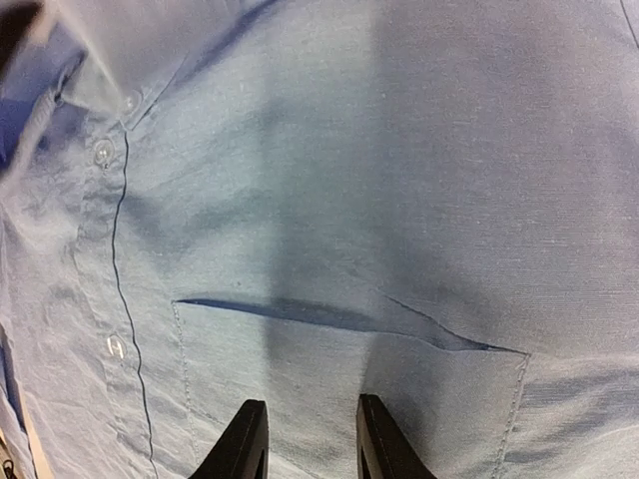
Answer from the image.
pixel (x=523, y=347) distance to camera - 3 in
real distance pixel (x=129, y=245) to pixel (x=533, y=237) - 6 in
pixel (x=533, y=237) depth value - 3 in
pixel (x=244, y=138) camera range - 4 in
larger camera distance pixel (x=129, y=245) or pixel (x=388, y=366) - pixel (x=129, y=245)
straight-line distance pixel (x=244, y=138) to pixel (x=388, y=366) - 3 in
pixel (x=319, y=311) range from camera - 4 in
